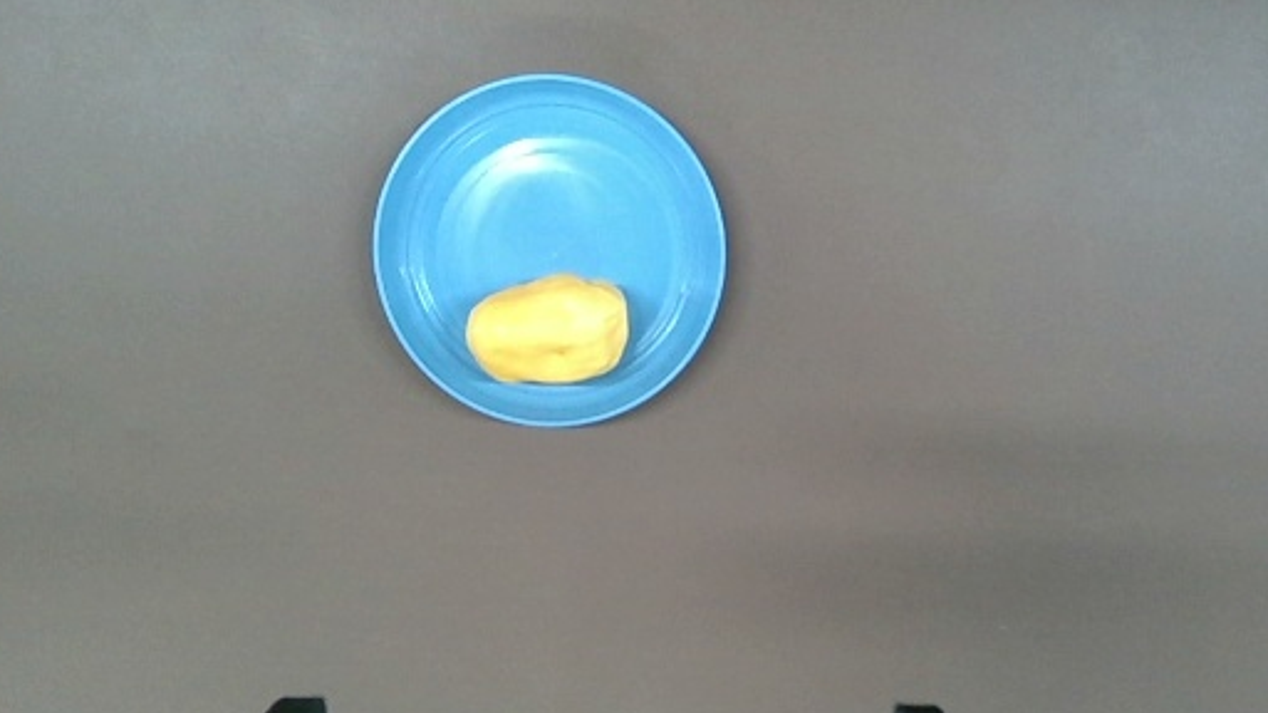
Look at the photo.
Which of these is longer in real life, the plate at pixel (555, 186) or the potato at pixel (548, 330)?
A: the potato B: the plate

B

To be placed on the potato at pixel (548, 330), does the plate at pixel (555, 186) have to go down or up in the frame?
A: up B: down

B

